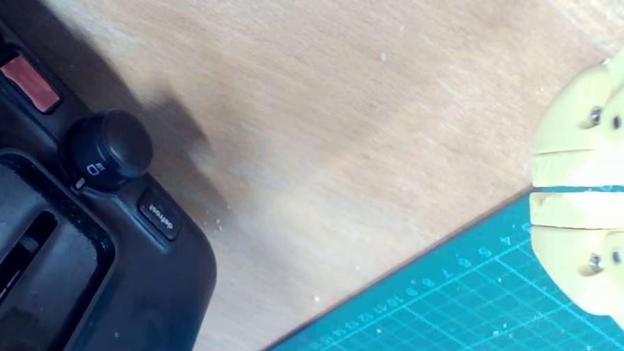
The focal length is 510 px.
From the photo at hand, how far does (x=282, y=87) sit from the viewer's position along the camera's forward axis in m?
0.260

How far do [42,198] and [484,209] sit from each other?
0.218 metres

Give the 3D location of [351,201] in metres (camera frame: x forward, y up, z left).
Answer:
(0.299, -0.015, -0.022)

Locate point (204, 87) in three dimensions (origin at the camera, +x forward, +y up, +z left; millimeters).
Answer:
(267, 46, 56)

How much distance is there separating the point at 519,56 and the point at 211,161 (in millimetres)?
163

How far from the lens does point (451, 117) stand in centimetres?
25.7

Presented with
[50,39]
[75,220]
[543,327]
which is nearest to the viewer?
[75,220]

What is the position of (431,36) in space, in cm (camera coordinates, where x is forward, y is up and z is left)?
(23.5, 5.9, -5.0)

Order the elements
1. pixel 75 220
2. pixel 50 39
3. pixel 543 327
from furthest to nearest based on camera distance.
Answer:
pixel 543 327, pixel 50 39, pixel 75 220

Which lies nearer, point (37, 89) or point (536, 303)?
point (37, 89)

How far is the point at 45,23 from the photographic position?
0.847 ft

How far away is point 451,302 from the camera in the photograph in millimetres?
334

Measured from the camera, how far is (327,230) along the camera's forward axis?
0.317 meters

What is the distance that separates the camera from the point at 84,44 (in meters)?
0.262

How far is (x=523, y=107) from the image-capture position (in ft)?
0.817

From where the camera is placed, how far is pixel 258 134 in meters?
0.280

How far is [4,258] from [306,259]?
0.192 m

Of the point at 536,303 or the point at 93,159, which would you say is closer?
the point at 93,159

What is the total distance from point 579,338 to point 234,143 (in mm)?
240

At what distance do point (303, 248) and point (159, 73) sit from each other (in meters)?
0.141

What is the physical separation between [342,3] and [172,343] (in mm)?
173

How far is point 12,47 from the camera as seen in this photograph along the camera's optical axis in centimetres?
21.9
